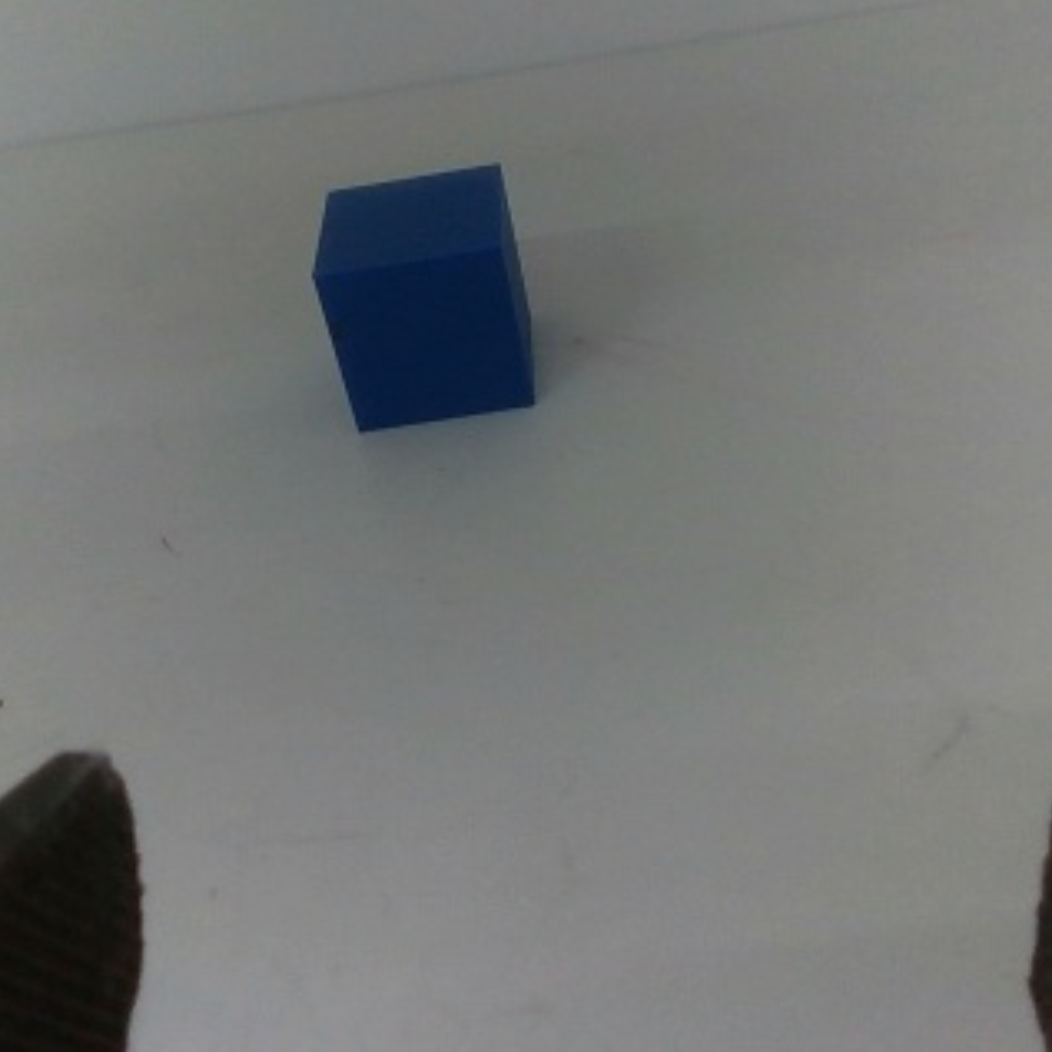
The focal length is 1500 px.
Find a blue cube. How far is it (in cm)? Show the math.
Pixel: (423, 293)
Edges: (401, 180), (440, 415)
Span in the image = √((440 - 401)² + (415 - 180)²) = 238 px
Real span ≈ 6.9 cm
Depth = focal length × real span / span in the image = 1500 × 6.9 / 238 = 43.5 cm
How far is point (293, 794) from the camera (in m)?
0.316
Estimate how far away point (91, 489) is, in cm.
42.5
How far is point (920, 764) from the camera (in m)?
0.293
